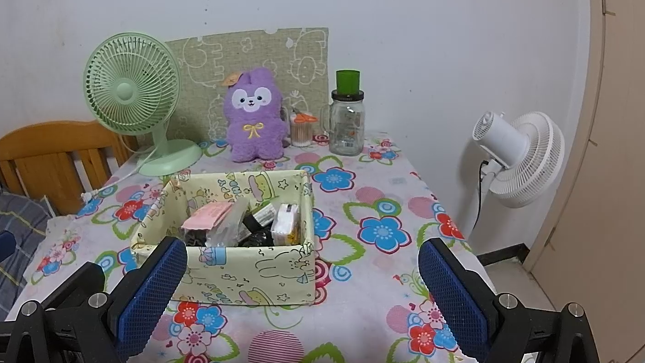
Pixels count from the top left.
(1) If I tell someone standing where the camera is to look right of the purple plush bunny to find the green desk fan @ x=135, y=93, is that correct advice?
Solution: No
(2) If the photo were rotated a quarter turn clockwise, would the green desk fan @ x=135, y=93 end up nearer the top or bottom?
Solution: Top
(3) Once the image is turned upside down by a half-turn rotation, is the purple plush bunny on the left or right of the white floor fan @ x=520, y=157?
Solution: Right
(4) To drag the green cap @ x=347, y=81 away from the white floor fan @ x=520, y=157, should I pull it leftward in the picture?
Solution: Yes
